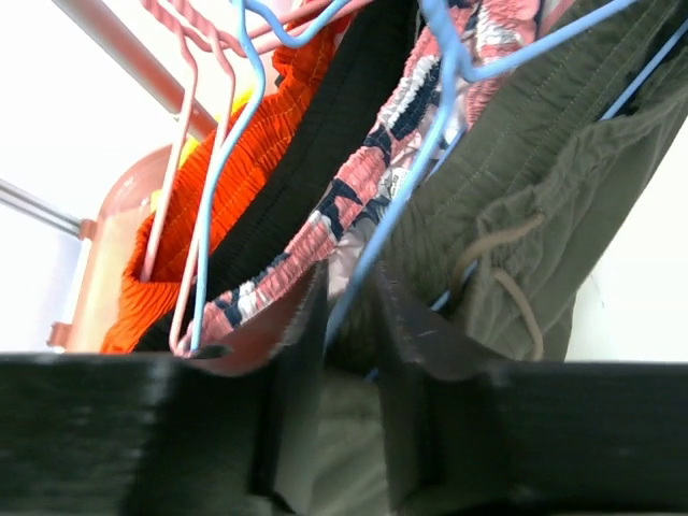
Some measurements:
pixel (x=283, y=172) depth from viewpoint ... 8.9 inches
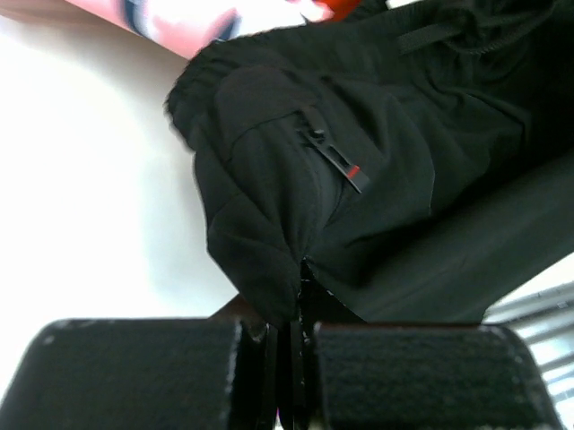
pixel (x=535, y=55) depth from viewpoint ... 8.9 inches
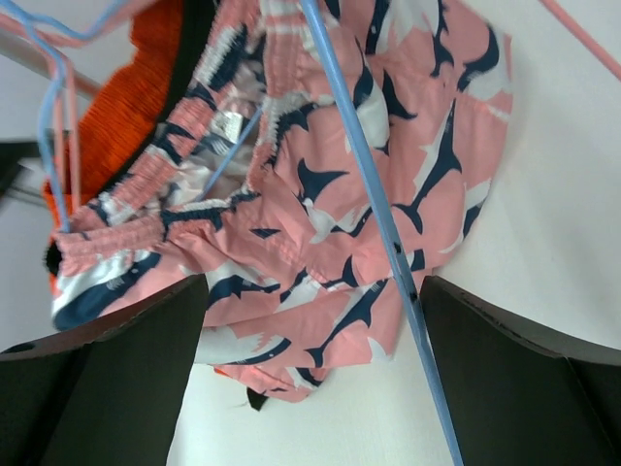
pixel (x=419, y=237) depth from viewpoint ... 16.9 inches
